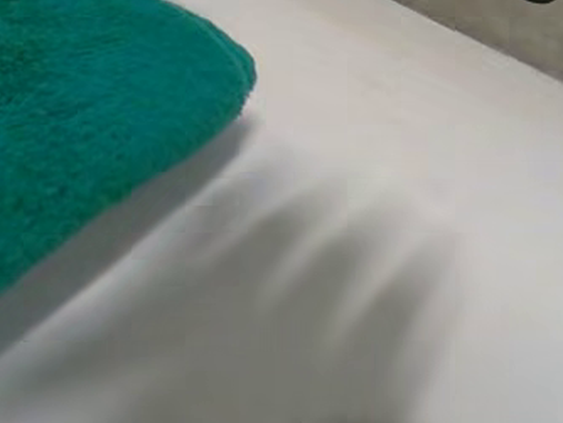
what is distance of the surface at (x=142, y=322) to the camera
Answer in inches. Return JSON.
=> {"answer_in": 7.4}
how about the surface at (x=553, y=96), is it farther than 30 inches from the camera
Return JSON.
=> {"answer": false}
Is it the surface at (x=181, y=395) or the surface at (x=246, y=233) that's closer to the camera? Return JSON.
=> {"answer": "surface at (x=181, y=395)"}
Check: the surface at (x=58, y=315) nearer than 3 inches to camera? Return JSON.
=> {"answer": false}
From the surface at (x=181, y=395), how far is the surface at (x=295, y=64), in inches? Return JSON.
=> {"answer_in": 10.3}
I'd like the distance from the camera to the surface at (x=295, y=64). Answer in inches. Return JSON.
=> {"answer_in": 15.5}
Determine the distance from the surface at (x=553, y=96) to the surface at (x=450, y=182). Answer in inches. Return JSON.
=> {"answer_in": 10.6}
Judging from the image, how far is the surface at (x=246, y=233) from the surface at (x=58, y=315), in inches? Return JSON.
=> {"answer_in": 3.2}
